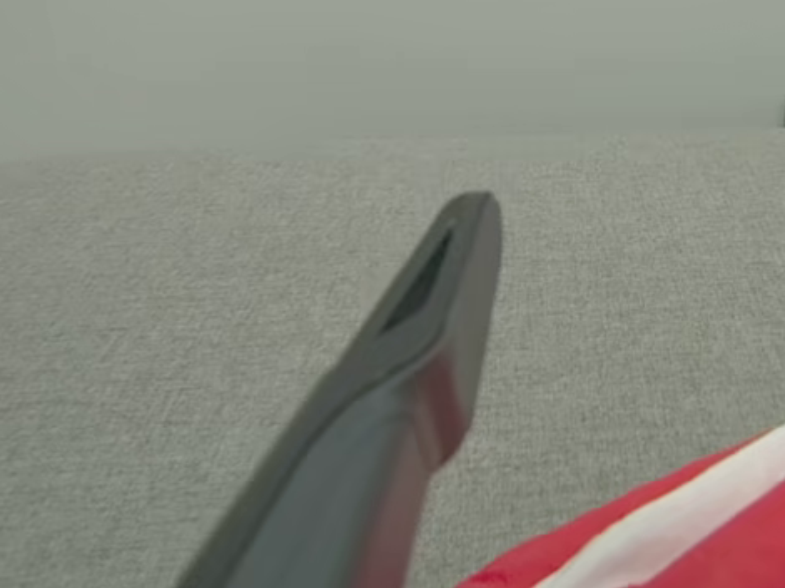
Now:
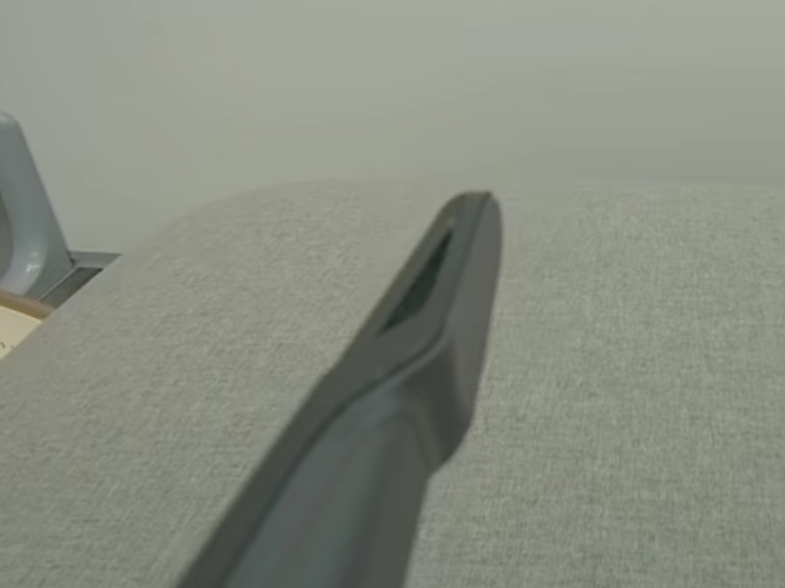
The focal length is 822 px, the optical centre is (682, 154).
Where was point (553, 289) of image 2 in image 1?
[280, 286]
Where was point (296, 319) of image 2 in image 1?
out of view
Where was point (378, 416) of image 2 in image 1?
on the gripper
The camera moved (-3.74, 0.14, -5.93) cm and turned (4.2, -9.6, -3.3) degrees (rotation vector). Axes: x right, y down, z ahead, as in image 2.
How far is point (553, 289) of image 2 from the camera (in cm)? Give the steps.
Match in image 1: (280, 286)
Lens distortion: small
Corrected for the turn = (280, 286) rotated by (-4.2, 9.6, 3.3) degrees = (427, 320)
Parallax in x = 427 - 553 = -126 px
Pixels from centre = 427 - 682 = -255 px
Depth = (focal length × move right - pixels from centre × move ahead) / parallax = (822 × (-3.74) - (-255) × (-5.93)) / (-126) = (-3074.28 - 1512.15) / (-126) = -4586.43 / (-126) = 36.4 cm
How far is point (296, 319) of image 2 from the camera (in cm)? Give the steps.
Match in image 1: out of view, so can't triangulate
Depth by eye ≈ 34.2 cm
